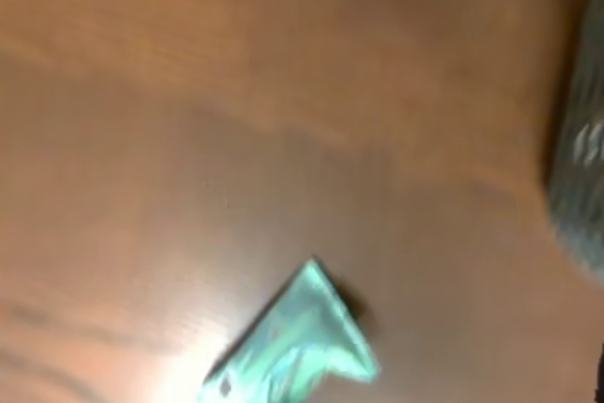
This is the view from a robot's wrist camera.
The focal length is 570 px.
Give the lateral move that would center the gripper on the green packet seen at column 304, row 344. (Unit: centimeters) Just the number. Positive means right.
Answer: +4.8
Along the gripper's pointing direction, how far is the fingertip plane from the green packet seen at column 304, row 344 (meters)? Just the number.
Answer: 0.208
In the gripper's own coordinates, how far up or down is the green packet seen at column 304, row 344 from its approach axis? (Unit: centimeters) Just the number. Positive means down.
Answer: +20.1
